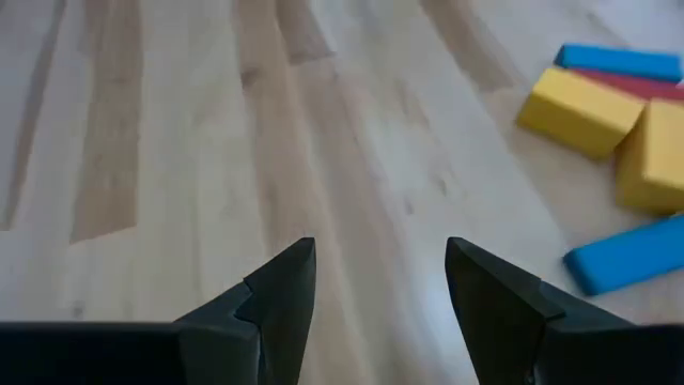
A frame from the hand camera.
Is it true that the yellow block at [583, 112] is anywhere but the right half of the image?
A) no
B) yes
A
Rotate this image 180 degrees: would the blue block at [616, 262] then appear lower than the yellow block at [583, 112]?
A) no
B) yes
A
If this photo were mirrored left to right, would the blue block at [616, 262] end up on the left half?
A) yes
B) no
A
